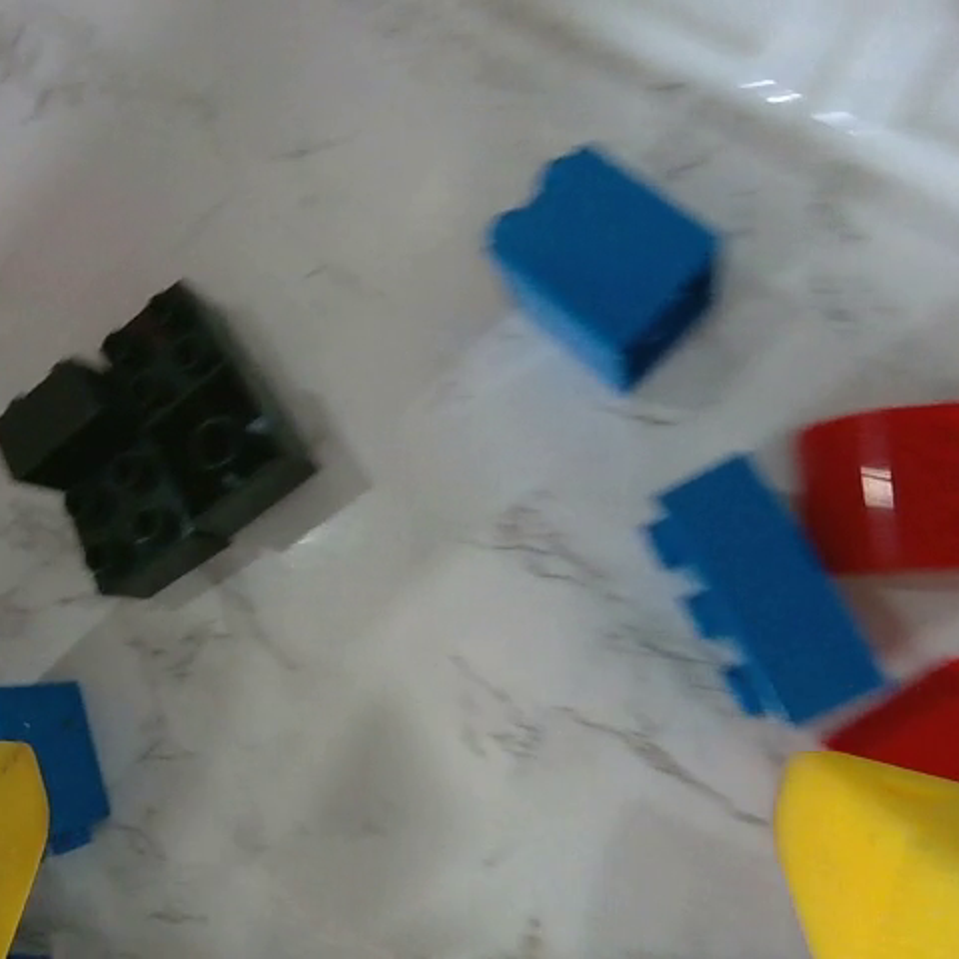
### In a coordinate system for this image where y increases upward, would the blue brick @ (766, 590) get a lower y value than the black brick @ (166, 440)?
Yes.

### Picture this frame reflected across its vertical center line. On which side of the blue brick @ (766, 590), left or right, does the black brick @ (166, 440) land?
Right.

### To push the black brick @ (166, 440) toward the blue brick @ (766, 590), which side of the black brick @ (166, 440) does my hand go on, left or right, from the camera's view?
Left.

